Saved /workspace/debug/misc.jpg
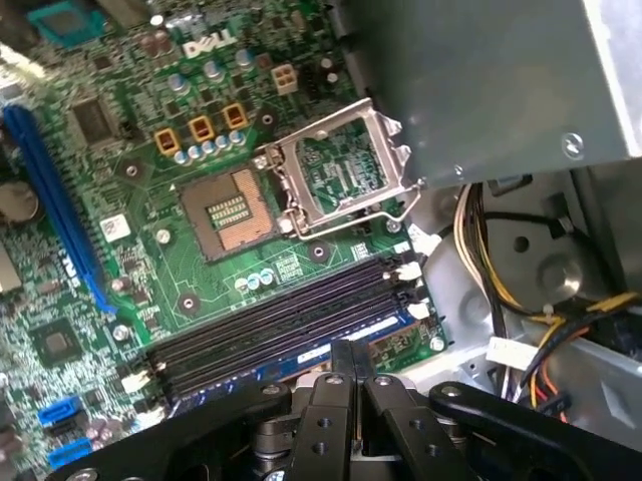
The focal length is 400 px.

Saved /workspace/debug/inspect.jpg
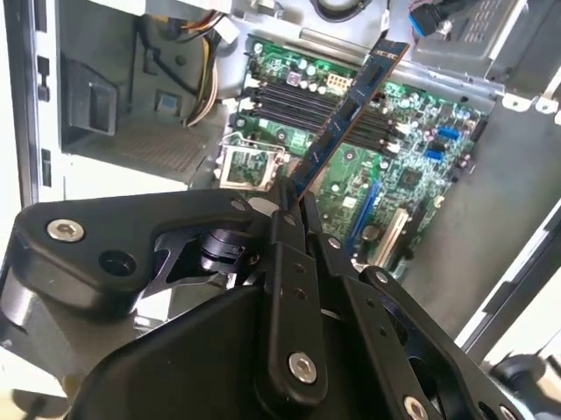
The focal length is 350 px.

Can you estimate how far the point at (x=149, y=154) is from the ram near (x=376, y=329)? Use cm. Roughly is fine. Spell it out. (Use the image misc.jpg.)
fifteen centimetres
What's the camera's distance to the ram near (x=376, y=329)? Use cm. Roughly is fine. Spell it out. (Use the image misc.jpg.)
twenty centimetres
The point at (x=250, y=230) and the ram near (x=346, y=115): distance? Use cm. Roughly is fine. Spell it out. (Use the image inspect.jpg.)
seven centimetres
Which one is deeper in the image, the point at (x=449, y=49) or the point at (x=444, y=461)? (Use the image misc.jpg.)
the point at (x=449, y=49)
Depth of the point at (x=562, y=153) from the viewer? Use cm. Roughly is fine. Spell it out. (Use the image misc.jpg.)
nine centimetres
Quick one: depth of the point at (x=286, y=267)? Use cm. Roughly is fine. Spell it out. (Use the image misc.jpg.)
twenty-one centimetres
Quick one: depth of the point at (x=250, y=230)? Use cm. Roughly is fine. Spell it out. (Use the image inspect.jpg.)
eleven centimetres
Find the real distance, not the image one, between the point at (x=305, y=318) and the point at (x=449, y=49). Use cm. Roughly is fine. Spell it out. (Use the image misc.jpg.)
fourteen centimetres
